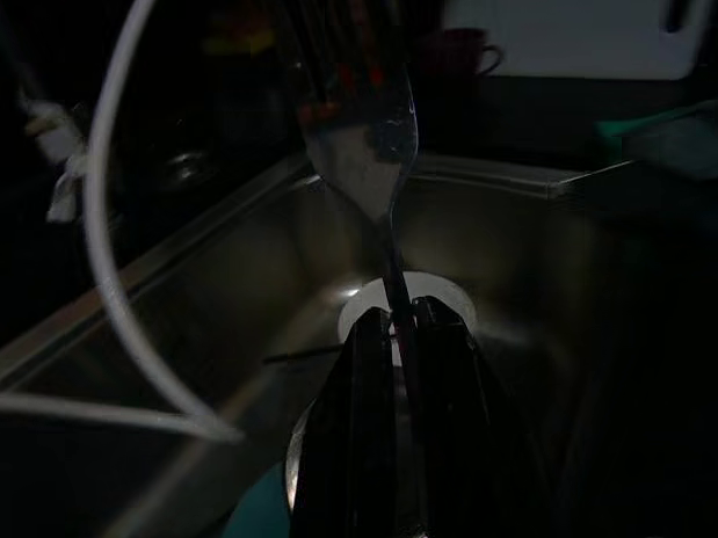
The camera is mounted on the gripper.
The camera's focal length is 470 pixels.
- Work out how far the surface at (531, 151) is from the camera's viewpoint.
(A) 9 inches (B) 39 inches (C) 18 inches (D) 83 inches
- C
- What's the z-distance of the surface at (331, 72) from the camera?
(A) 8 inches (B) 1 inch (C) 2 inches (D) 4 inches
- D
- What's the camera depth reading for the surface at (99, 114)?
(A) 12 inches (B) 6 inches
- A
- Roughly how far is the surface at (531, 151) from the surface at (35, 325) in the actual scene?
(A) 32 inches (B) 18 inches
- B
- More than 30 inches between the camera and the surface at (35, 325)?
(A) Yes (B) No
- B
